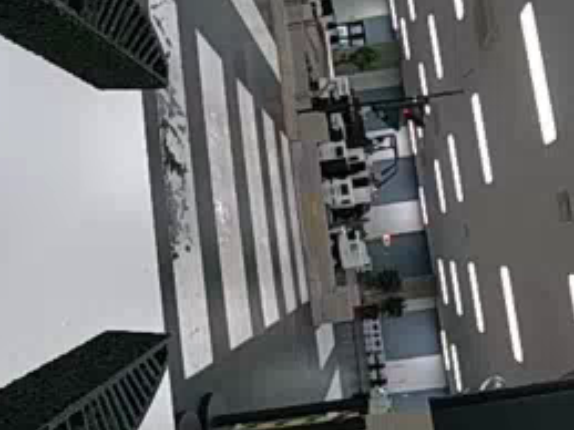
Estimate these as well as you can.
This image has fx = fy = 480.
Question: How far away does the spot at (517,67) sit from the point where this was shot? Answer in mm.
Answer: It's roughly 4626 mm from the lens.

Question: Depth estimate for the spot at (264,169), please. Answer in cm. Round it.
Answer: 500 cm, roughly.

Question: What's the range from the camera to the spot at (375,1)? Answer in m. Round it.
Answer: Maybe 12.54 m.

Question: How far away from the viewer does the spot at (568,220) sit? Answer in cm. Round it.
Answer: I'd say 382 cm.

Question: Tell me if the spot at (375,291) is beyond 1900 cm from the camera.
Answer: no

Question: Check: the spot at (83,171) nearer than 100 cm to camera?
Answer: yes

